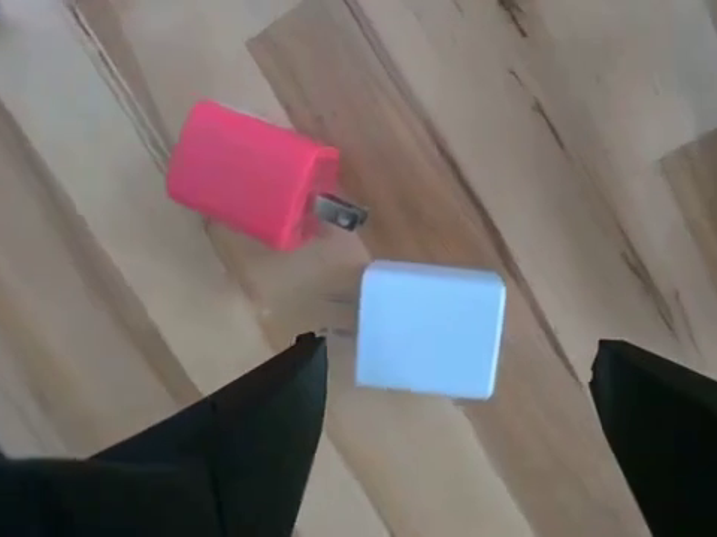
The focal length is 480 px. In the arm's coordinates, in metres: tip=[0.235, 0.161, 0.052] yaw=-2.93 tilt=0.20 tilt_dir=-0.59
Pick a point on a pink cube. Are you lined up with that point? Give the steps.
Pink cube: pixel (251, 176)
Spot straight below the gripper: (472, 307)
Gap right in the image ≈ -0.063 m
Gap up in the image ≈ 0.037 m
Image right, in the arm's axes = (cos(yaw), sin(yaw)) = (cos(-2.93), sin(-2.93)) = (-0.978, -0.210)
Image up, in the arm's axes = (-sin(yaw), cos(yaw)) = (0.210, -0.978)
Move = gap right * image right + gap up * image up = -0.063 * (-0.978, -0.210) + 0.037 * (0.210, -0.978) = (0.069, -0.023) m
Goal = tip + move = (0.235, 0.161) + (0.069, -0.023) = (0.304, 0.138) m
Length of the move = sqrt(0.069^2 + (-0.023)^2) = 0.073 m
Lined up (within 0.02 m)? 0.073 >= 0.02, so no
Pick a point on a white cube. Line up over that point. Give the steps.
White cube: pixel (430, 328)
Spot straight below the gripper: (472, 307)
Gap right in the image ≈ -0.012 m
Gap up in the image ≈ -0.008 m
Image right, in the arm's axes = (cos(yaw), sin(yaw)) = (cos(-2.93), sin(-2.93)) = (-0.978, -0.210)
Image up, in the arm's axes = (-sin(yaw), cos(yaw)) = (0.210, -0.978)
Move = gap right * image right + gap up * image up = -0.012 * (-0.978, -0.210) + (-0.008) * (0.210, -0.978) = (0.010, 0.010) m
Goal = tip + move = (0.235, 0.161) + (0.010, 0.010) = (0.245, 0.171) m
Length of the move = sqrt(0.010^2 + 0.010^2) = 0.014 m
Lined up before the move (within 0.02 m)? 0.014 < 0.02, so yes
